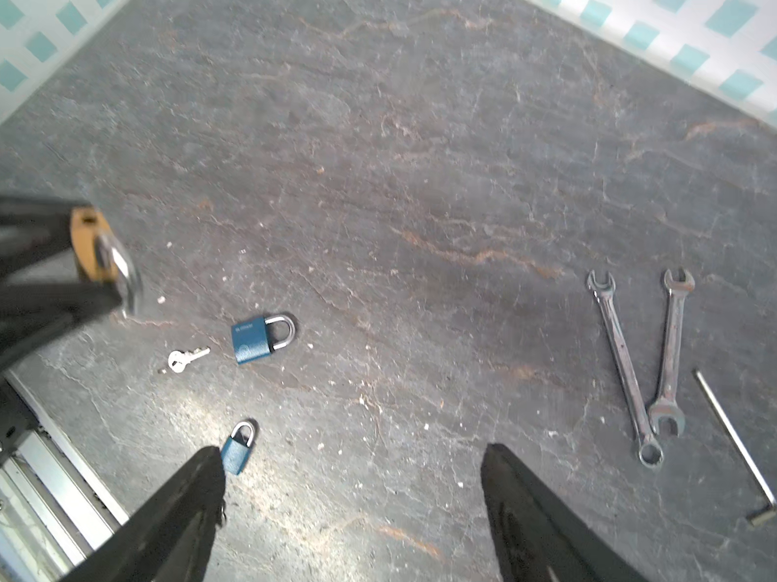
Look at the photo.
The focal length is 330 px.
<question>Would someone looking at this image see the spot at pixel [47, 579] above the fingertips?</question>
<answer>No</answer>
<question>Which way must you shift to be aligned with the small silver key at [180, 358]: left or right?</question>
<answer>Left</answer>
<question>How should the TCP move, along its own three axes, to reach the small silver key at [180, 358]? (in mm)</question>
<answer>176 mm to the left, then 132 mm down, then 210 mm forward</answer>
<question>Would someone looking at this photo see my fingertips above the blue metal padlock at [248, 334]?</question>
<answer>No</answer>
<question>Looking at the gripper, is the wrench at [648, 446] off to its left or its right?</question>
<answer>Right</answer>
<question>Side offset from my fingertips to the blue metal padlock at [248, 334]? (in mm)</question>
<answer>101 mm to the left</answer>
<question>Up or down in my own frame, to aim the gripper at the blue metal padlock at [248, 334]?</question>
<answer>Down</answer>
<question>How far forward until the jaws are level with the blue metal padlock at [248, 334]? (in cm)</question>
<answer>21.2 cm</answer>
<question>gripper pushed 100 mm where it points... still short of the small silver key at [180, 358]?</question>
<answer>Yes</answer>
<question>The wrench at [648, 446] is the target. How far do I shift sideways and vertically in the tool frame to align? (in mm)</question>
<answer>264 mm to the right, then 166 mm down</answer>
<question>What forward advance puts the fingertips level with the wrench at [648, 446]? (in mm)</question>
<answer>135 mm</answer>
